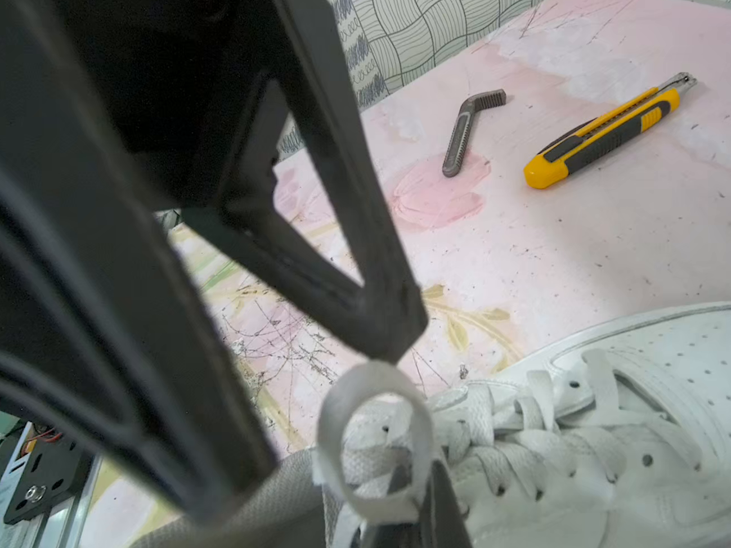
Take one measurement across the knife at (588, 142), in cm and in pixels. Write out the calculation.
Actual size ≈ 16.1 cm
Opposite edges: (525, 179), (696, 81)
Size in pixels = √((696 − 525)² + (179 − 81)²) = 197 px
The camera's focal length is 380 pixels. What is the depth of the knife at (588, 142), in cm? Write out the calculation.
Depth = focal length × actual size / size in pixels = 380 × 16.1 / 197 = 31.1 cm
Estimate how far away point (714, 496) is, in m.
0.13
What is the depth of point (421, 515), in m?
0.07
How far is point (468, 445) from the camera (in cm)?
12.9
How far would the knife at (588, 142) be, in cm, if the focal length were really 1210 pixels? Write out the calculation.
Depth = focal length × actual size / size in pixels = 1210 × 16.1 / 197 = 98.9 cm
